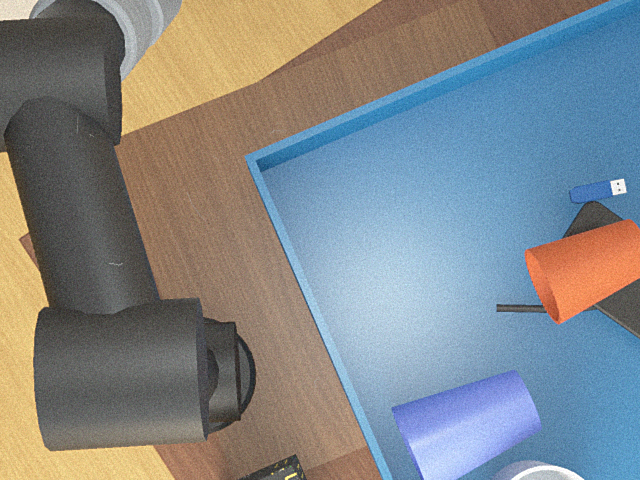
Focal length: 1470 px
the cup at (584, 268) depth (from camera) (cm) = 117
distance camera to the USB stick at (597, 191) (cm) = 123
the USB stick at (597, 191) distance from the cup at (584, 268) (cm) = 9
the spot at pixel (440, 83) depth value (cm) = 122
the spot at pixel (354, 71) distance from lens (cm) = 129
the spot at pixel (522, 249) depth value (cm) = 127
